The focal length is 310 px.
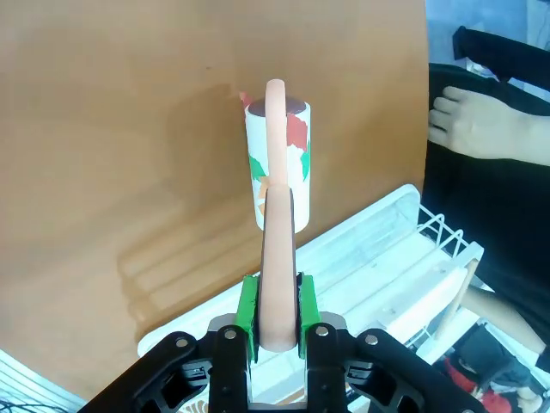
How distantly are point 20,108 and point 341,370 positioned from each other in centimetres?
24.3

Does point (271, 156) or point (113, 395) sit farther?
point (271, 156)

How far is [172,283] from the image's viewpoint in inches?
12.09

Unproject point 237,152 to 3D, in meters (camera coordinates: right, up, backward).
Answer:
(-0.032, 0.051, -0.268)

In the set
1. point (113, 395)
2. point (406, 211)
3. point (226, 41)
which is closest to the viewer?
point (113, 395)

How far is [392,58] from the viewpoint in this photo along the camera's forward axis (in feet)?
0.954

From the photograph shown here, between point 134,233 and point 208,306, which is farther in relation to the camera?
point 208,306

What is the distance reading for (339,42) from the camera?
25.3cm

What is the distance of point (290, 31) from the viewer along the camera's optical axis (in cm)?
22.9

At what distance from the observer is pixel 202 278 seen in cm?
32.4

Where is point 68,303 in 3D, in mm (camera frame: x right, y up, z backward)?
(-205, -91, -253)

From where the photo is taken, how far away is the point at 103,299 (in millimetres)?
273

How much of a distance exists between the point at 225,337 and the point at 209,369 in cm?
1.4

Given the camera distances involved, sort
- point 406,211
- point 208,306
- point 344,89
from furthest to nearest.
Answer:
point 406,211 → point 208,306 → point 344,89

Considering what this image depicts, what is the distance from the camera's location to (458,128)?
12.90 inches

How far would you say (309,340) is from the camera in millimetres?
105

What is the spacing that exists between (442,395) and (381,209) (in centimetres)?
32.9

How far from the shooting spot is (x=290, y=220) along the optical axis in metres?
0.164

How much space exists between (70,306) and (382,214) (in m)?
0.392

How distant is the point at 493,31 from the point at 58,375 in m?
2.688

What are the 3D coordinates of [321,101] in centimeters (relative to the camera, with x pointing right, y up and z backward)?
(4.5, 10.3, -28.1)

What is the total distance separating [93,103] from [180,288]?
0.207m

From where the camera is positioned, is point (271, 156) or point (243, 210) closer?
point (271, 156)
